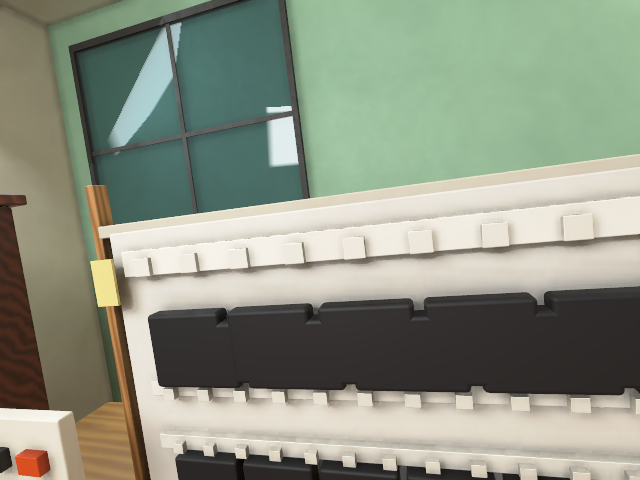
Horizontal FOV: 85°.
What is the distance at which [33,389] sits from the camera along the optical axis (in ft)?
3.126

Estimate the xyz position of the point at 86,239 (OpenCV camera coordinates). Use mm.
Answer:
(-1496, -3, 2227)

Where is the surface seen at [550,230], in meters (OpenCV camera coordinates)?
(0.319, -0.013, 0.480)

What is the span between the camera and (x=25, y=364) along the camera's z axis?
94.0 cm

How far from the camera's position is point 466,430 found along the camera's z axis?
0.555 meters

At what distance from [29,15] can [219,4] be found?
1.179 metres

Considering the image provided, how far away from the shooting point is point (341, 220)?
1.872 feet

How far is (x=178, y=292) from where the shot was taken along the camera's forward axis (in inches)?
26.27

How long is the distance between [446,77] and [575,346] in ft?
4.766

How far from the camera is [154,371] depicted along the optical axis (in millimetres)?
702

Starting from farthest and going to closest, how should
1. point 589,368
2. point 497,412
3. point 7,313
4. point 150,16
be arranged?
point 150,16, point 7,313, point 497,412, point 589,368

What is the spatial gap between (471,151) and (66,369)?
251.2 centimetres

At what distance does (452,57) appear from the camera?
1.576 metres

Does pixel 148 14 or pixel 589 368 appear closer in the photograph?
pixel 589 368

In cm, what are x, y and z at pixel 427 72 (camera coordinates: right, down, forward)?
(49.8, -77.5, 160.9)

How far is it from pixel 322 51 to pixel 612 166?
1553 millimetres

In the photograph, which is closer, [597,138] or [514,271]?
[514,271]

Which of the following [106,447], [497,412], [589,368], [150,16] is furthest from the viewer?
[150,16]

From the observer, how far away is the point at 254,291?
0.625 metres

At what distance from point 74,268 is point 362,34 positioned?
2.128 m

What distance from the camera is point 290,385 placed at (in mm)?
580

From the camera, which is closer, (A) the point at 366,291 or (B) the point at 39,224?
(A) the point at 366,291

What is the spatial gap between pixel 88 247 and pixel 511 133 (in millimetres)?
2490
